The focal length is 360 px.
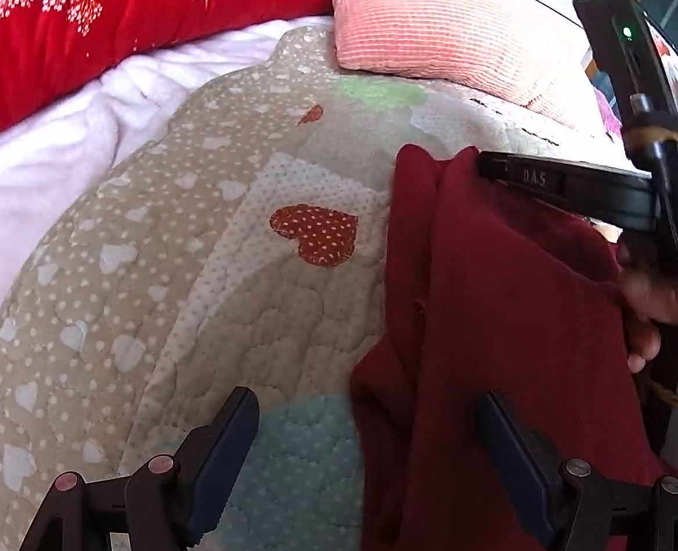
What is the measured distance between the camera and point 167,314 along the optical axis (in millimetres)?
124

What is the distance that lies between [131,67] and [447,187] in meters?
0.288

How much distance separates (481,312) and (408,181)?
8.9 centimetres

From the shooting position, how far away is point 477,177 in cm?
18.1

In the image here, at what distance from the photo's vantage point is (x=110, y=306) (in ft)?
0.389

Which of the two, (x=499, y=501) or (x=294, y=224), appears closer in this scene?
(x=499, y=501)

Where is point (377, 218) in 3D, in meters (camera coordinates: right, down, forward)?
(0.020, -0.030, 0.184)

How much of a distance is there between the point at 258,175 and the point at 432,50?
23.6 centimetres

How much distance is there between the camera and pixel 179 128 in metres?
0.192

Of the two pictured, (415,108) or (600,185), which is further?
(415,108)

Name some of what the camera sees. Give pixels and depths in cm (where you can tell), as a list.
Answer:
- heart-patterned quilt (152, 300): 12.5 cm
- white blanket (13, 172)
- dark red garment (499, 358): 11.6 cm

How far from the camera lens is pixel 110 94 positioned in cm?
21.4

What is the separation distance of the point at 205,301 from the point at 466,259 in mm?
105

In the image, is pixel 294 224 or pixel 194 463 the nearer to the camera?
pixel 194 463

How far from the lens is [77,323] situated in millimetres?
110

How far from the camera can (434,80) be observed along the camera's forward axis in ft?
1.072

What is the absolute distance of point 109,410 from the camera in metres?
0.097

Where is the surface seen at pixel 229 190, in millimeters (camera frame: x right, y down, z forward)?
(-55, -43, 169)
